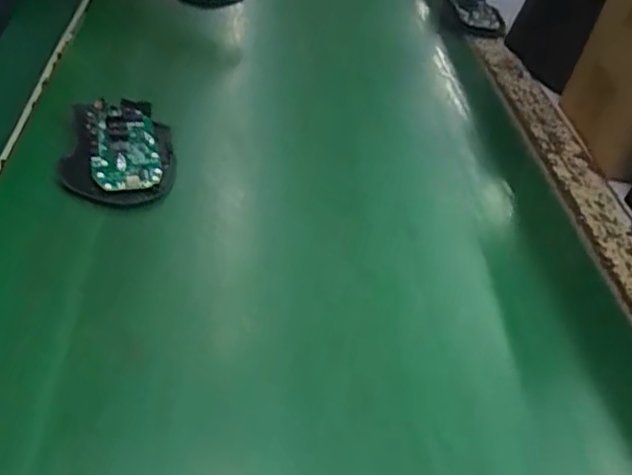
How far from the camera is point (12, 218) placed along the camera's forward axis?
835 millimetres

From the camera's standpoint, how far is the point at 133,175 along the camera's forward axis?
17.24 inches

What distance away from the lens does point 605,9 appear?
0.604 metres

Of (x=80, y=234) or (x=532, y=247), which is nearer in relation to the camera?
(x=532, y=247)

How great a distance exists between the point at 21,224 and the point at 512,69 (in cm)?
65.3

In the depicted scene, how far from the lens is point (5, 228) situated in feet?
2.753

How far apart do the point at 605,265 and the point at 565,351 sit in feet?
0.219

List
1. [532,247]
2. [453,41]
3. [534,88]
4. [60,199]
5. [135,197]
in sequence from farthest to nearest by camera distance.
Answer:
[453,41] → [60,199] → [534,88] → [532,247] → [135,197]

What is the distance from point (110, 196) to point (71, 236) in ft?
1.433

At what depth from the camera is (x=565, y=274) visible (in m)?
0.452

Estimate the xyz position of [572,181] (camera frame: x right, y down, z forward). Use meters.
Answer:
(0.215, -0.047, 0.526)

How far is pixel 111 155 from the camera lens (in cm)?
45.9

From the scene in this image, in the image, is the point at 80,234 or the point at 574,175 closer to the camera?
the point at 574,175

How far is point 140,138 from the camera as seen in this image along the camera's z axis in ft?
1.566

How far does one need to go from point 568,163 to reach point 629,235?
10.0 centimetres

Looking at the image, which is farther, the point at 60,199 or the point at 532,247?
the point at 60,199

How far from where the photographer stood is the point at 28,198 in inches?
32.23

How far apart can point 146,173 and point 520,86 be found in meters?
0.429

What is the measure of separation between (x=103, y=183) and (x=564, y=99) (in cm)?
47.9

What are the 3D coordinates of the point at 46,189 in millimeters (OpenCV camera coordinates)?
(-344, -61, 800)

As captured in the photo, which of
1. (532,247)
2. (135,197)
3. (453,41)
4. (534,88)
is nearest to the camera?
(135,197)

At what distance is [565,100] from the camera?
66.1 centimetres

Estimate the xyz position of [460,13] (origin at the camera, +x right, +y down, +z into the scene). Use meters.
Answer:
(0.195, -0.301, 0.845)
